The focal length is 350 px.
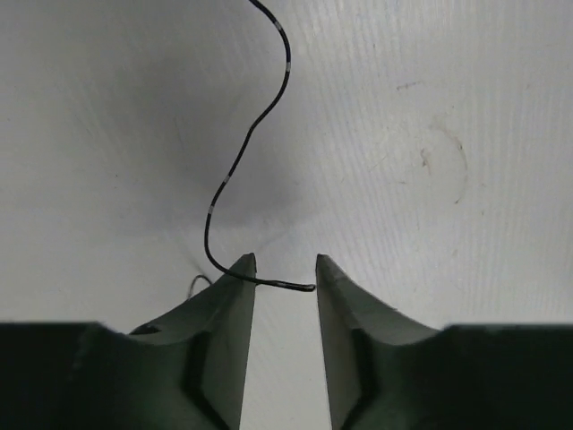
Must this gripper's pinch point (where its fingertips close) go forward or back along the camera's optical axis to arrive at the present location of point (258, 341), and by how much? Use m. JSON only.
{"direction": "forward", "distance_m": 0.055}

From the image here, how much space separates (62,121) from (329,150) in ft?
0.344

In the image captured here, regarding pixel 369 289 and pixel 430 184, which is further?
pixel 369 289

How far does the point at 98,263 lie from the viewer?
0.547ft

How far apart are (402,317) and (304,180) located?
8.7cm

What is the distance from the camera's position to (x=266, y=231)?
0.166 m

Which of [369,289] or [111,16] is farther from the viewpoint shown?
[369,289]

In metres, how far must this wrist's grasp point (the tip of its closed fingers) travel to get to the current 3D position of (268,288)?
0.041

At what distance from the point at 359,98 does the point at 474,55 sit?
1.82 inches

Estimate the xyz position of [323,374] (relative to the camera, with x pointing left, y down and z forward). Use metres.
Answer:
(-0.023, 0.100, 0.226)

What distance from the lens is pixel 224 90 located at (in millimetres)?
132

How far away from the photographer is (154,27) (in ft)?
0.392

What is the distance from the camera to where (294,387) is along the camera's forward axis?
0.230 metres

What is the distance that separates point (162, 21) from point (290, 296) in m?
0.136

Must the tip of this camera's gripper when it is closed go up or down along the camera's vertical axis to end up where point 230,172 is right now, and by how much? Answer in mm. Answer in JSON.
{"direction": "up", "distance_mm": 37}

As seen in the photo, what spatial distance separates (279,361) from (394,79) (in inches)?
6.66

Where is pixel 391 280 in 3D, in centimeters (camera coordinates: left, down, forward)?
(-5.6, 3.3, 19.0)

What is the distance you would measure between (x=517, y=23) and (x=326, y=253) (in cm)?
12.1

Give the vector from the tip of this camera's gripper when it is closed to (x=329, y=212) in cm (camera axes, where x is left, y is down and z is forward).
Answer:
(-2.0, -2.1, 1.5)

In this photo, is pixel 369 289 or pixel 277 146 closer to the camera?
pixel 277 146

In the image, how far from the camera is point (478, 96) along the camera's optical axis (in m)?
0.142

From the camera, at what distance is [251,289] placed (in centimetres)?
11.5

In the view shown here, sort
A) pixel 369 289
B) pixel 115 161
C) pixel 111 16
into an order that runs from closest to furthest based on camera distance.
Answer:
1. pixel 111 16
2. pixel 115 161
3. pixel 369 289

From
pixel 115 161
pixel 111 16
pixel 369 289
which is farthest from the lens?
pixel 369 289

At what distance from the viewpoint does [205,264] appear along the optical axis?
173 mm

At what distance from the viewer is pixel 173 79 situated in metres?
0.129

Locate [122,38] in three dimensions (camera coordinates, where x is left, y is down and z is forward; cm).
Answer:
(5.8, -6.3, 12.0)
